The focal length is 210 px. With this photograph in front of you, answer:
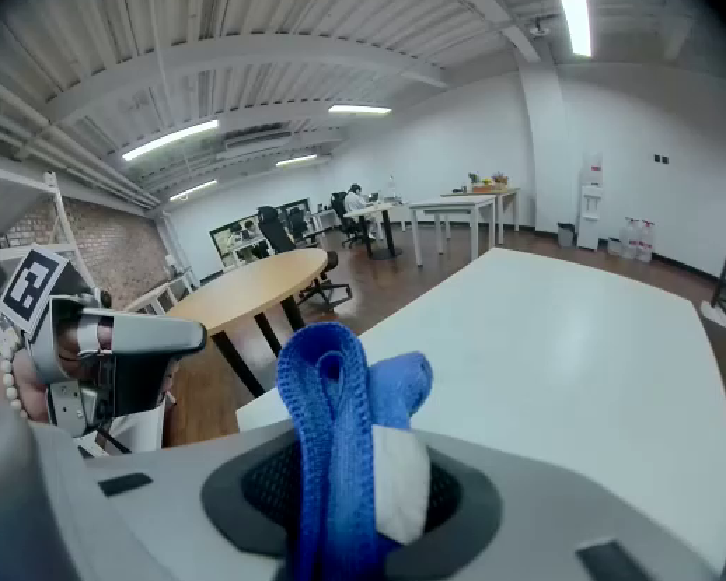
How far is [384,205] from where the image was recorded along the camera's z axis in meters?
2.84

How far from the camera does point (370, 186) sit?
5.18m

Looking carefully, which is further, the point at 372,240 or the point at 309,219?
the point at 309,219

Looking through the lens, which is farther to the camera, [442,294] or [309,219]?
[309,219]

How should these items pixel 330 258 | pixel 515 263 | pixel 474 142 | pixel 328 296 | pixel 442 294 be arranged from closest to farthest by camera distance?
pixel 442 294
pixel 515 263
pixel 330 258
pixel 328 296
pixel 474 142

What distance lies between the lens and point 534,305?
340 mm

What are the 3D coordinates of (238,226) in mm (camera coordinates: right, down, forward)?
(-3632, -1985, 5623)

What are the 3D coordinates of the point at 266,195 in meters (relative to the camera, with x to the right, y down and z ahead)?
(-2.793, -2.882, 5.717)

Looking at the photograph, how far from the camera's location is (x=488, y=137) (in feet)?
9.11

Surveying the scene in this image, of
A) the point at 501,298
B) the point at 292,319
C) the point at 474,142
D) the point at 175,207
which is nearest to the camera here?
the point at 501,298

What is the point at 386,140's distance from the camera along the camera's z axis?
4.23 m

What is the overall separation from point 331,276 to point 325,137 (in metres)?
4.32

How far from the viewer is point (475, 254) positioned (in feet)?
6.47

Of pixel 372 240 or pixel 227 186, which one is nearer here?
pixel 372 240

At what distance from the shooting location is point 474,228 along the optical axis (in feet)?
6.17

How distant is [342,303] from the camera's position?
2.18 metres

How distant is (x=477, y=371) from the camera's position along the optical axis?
0.25m

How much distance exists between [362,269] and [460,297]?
2552 mm

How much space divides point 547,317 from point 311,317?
76.61 inches

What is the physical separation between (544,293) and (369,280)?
2.19 meters

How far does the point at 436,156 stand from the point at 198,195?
6102 millimetres

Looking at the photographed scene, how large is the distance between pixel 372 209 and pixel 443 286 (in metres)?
2.63

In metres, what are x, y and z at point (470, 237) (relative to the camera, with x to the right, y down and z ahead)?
(1.716, -0.875, 3.204)
